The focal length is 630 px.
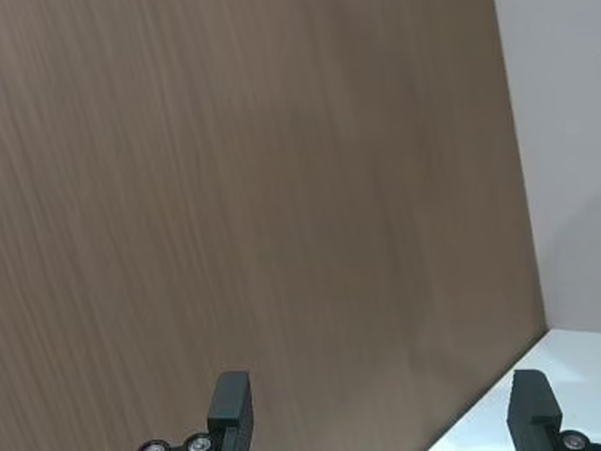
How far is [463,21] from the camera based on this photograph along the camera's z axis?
686mm

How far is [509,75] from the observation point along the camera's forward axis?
2.475ft

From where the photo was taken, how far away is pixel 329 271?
53.2 cm

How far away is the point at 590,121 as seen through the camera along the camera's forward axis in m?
0.71

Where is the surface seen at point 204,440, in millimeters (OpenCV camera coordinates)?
(-25, 56, 164)

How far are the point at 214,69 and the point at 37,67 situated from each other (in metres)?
0.12

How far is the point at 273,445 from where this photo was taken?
0.48 meters

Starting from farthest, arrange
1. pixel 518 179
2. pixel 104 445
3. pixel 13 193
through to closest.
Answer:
1. pixel 518 179
2. pixel 104 445
3. pixel 13 193

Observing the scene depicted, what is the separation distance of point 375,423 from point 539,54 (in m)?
0.46

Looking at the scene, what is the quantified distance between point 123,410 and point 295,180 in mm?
215

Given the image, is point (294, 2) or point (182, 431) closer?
point (182, 431)

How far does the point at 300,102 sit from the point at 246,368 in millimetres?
214

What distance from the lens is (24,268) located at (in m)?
0.36

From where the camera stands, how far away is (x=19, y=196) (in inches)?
14.27

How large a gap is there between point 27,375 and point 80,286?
5.8 centimetres

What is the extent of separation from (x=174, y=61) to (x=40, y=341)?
7.79 inches

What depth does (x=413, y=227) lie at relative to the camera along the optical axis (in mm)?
615

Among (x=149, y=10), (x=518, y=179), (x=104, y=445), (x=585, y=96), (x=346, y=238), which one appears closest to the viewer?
(x=104, y=445)

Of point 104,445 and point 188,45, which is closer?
point 104,445

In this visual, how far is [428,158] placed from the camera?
2.085 ft

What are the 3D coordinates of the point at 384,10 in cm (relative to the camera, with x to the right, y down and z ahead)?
(8.0, -20.0, 59.1)

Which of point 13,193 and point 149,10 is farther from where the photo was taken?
point 149,10

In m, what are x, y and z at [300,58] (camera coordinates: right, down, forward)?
(0.001, -0.134, 0.514)
